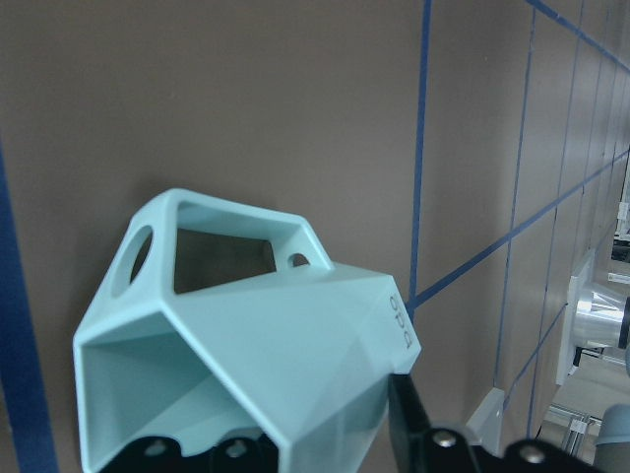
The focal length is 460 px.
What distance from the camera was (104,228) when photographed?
140mm

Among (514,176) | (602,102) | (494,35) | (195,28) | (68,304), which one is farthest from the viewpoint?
(602,102)

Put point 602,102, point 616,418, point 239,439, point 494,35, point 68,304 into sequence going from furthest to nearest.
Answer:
point 602,102 → point 616,418 → point 494,35 → point 68,304 → point 239,439

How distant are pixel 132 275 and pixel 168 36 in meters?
0.08

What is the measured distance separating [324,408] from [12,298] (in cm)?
8.8

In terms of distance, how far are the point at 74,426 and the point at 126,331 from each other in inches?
1.74

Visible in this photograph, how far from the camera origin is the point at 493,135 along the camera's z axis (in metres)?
0.42

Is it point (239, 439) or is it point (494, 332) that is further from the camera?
point (494, 332)

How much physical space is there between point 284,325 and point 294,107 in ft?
0.36

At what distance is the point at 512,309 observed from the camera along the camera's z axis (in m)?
0.58

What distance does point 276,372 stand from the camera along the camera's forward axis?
11.2 centimetres

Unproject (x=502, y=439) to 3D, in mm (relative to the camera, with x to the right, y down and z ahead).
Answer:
(262, 284, 647)

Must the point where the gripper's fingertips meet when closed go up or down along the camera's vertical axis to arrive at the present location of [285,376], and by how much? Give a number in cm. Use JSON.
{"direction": "up", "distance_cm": 2.3}

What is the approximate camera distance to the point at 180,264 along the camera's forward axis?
0.537 ft

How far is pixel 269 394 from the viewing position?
0.348 feet

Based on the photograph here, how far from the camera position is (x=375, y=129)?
0.26 metres

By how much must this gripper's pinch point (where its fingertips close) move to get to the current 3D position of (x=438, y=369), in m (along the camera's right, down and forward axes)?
(0.093, 0.056, 0.236)

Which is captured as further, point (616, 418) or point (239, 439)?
point (616, 418)

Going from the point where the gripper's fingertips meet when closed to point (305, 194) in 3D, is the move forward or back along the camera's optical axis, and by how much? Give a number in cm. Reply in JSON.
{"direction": "forward", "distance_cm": 5.5}

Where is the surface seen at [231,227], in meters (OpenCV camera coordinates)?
(-0.032, -0.004, 0.170)

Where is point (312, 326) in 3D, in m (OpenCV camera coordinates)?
(-0.001, 0.026, 0.133)

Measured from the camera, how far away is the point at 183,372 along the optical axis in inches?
6.30

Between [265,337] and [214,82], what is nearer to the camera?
[265,337]

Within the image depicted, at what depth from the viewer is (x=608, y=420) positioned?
41.0 cm

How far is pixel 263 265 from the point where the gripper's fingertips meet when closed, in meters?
0.07

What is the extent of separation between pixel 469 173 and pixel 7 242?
0.34 m

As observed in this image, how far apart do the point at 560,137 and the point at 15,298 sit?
706mm
